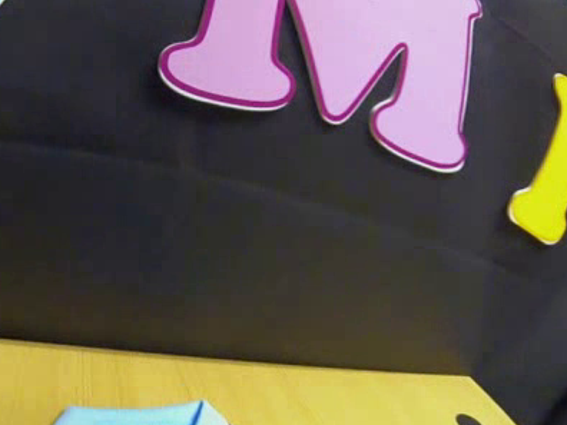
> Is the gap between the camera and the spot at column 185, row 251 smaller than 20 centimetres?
No.
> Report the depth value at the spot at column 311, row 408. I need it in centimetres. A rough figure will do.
49 centimetres.
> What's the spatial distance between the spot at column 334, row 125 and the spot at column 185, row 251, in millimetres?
198 millimetres.
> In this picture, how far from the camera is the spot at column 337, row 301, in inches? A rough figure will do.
21 inches.
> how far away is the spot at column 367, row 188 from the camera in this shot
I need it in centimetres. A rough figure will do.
47 centimetres.
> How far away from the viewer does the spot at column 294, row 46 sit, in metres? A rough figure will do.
0.38 metres.
